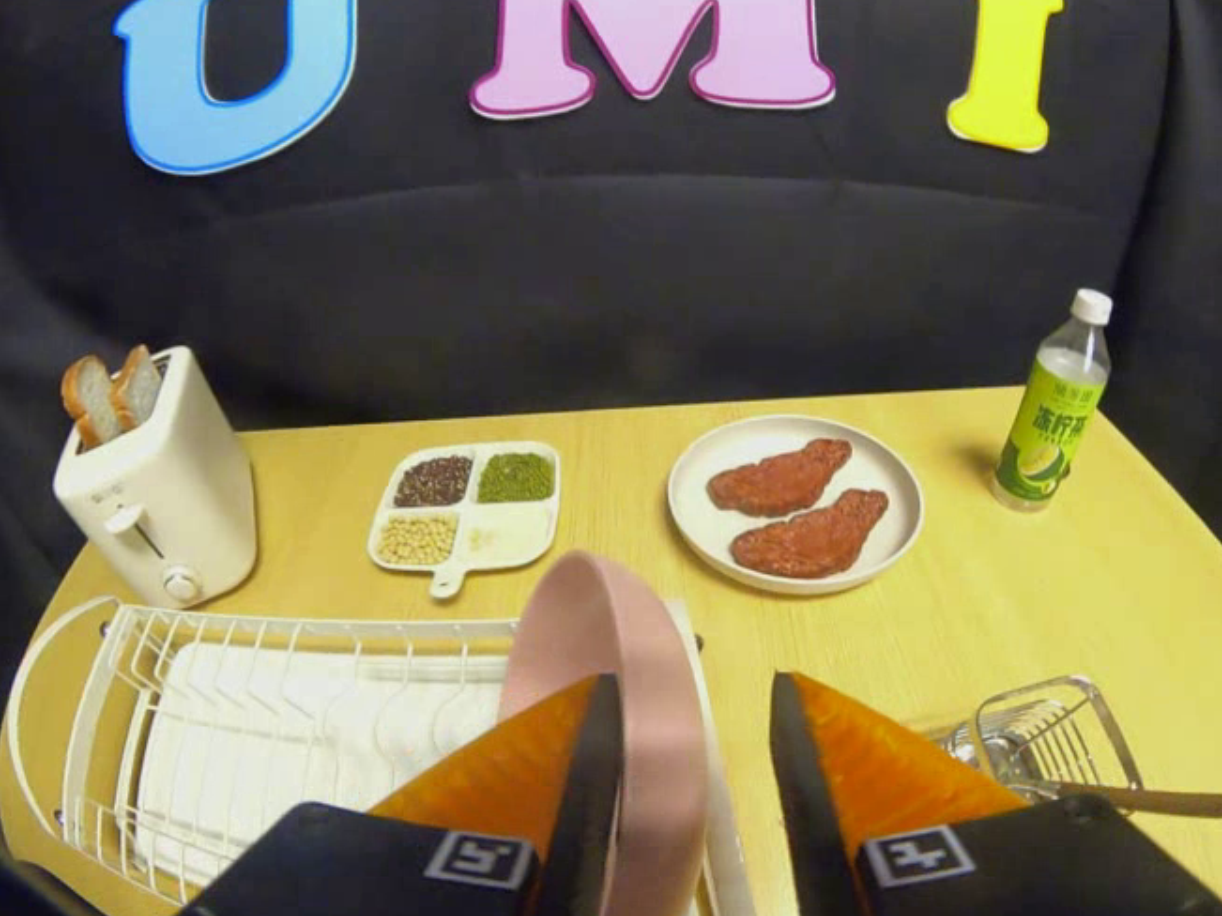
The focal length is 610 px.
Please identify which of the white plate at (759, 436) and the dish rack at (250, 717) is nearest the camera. The dish rack is the nearer one.
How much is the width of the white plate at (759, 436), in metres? Something like 0.200m.
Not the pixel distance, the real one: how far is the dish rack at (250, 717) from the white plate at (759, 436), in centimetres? I get 48.6cm.
